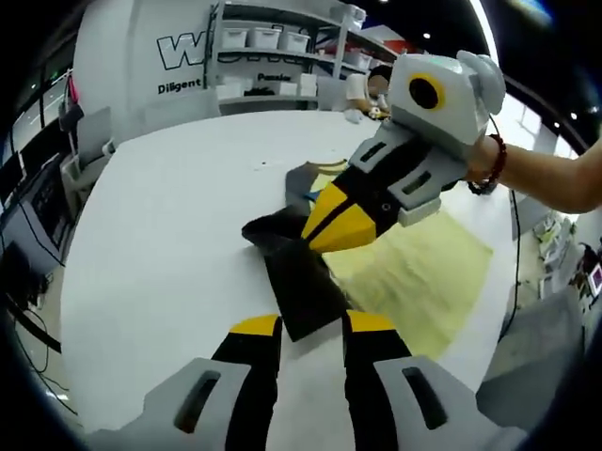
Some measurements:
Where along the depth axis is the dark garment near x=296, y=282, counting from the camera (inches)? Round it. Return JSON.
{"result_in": 5}
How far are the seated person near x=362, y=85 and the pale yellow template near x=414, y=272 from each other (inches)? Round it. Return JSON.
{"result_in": 60}
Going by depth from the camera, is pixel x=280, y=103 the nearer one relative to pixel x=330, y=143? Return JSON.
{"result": false}
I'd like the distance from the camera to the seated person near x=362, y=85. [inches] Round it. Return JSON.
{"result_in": 48}
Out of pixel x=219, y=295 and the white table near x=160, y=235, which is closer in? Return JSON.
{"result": "pixel x=219, y=295"}
